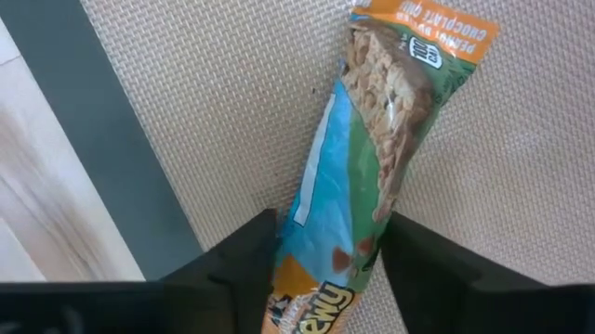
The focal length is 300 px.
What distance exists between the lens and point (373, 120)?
82 mm

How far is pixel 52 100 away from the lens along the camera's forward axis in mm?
99

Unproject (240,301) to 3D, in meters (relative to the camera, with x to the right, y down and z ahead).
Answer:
(-0.012, 0.029, 0.064)

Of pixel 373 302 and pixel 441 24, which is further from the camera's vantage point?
pixel 373 302

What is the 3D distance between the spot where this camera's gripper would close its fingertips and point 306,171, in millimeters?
24

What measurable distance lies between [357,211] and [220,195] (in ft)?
0.16

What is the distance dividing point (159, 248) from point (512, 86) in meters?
0.13

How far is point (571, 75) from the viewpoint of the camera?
98 mm

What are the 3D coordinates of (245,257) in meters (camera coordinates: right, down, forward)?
(-0.012, 0.021, 0.069)

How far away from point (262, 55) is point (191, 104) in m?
0.03

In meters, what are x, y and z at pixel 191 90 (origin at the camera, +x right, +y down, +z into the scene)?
(-0.035, -0.025, 0.098)

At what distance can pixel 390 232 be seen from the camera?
9.3 cm

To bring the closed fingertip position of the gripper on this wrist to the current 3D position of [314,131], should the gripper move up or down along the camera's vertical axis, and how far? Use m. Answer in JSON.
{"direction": "up", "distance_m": 0.031}

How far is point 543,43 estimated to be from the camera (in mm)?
96

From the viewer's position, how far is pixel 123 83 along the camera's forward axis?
9.7 centimetres

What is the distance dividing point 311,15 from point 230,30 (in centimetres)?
2.6

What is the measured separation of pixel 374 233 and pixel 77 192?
0.10 m

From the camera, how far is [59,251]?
0.11 metres

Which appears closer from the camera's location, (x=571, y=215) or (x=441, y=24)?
(x=441, y=24)

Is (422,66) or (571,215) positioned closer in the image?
(422,66)

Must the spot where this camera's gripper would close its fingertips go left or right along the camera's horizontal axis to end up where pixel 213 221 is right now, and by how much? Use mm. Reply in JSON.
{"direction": "left", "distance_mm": 41}

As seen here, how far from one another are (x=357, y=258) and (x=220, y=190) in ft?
0.17

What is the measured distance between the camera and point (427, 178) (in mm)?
104

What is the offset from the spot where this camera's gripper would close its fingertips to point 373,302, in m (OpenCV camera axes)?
(0.018, 0.033, 0.005)

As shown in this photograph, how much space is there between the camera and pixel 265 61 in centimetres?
9.6
